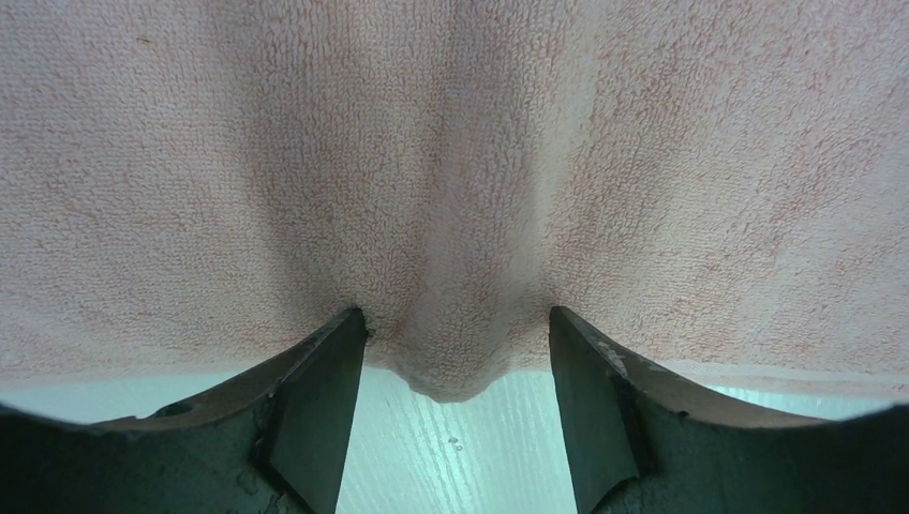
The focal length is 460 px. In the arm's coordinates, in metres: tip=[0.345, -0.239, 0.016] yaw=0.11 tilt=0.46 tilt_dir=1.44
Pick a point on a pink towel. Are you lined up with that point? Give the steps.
Pink towel: pixel (452, 165)
Spot straight below the gripper: (455, 316)
Offset right in the picture ~ -0.001 m
Offset up in the picture ~ 0.051 m
Picture right, in the arm's axes = (cos(yaw), sin(yaw)) = (cos(0.11), sin(0.11)) = (0.994, 0.110)
Picture up, in the arm's axes = (-sin(yaw), cos(yaw)) = (-0.110, 0.994)
Move = offset right * picture right + offset up * picture up = -0.001 * (0.994, 0.110) + 0.051 * (-0.110, 0.994) = (-0.007, 0.051) m
New position = tip + move = (0.345, -0.239) + (-0.007, 0.051) = (0.338, -0.188) m
Length of the move = sqrt((-0.007)**2 + 0.051**2) = 0.051 m
Lined up (within 0.02 m)? 0.051 >= 0.02, so no
